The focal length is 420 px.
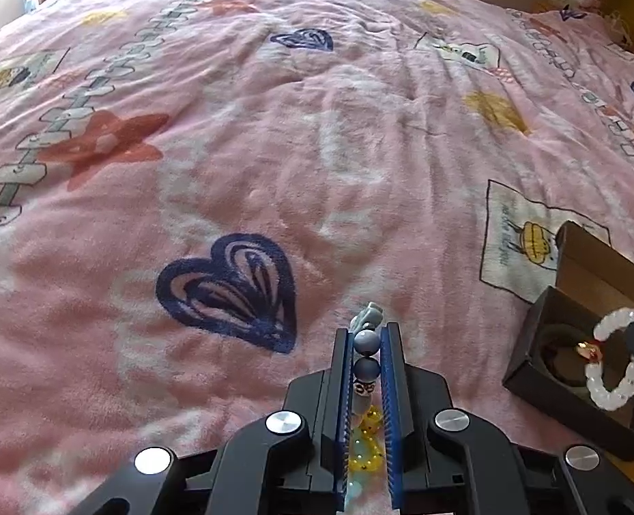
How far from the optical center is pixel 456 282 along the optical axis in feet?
1.19

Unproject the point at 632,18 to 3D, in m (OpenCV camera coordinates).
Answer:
(1.254, -0.975, 1.133)

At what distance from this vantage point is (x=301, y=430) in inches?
3.10

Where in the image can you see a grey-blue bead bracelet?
(367, 365)

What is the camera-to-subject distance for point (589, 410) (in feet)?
0.84

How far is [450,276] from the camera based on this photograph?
36.7 cm

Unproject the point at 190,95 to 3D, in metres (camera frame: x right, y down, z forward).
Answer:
(-0.180, -0.221, 0.535)

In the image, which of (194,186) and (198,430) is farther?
(194,186)

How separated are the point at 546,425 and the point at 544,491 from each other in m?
0.28

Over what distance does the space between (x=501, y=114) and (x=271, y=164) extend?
405mm

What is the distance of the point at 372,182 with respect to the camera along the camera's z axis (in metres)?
0.44

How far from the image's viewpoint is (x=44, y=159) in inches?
16.44

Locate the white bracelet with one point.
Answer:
(615, 360)

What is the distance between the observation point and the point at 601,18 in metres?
1.09

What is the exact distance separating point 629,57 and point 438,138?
0.96 m

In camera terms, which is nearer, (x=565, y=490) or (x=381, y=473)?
(x=565, y=490)

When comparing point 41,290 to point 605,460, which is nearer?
point 605,460

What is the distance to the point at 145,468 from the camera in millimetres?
67

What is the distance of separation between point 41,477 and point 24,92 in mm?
576

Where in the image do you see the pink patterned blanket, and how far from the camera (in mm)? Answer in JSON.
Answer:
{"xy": [243, 155], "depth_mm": 454}
